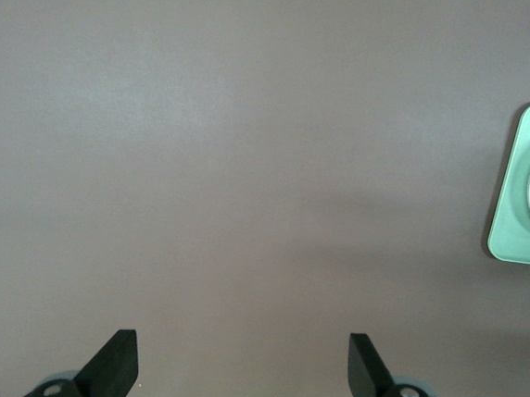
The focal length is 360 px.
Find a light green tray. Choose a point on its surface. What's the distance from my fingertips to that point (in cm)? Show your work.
Where the fingertips would meet: pixel (243, 353), depth ≈ 16.4 cm
Light green tray: pixel (517, 241), depth ≈ 60.9 cm
Forward = object depth − fingertip depth = 60.9 − 16.4 = 44.5 cm
Right of the fingertips ≈ 44.1 cm
Down from the fingertips ≈ -2.2 cm
Distance = √(forward² + right² + down²) = √(44.5² + 44.1² + (-2.2)²) = 62.7 cm
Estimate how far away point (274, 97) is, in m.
0.564
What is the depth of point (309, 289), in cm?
62.4
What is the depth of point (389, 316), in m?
0.635
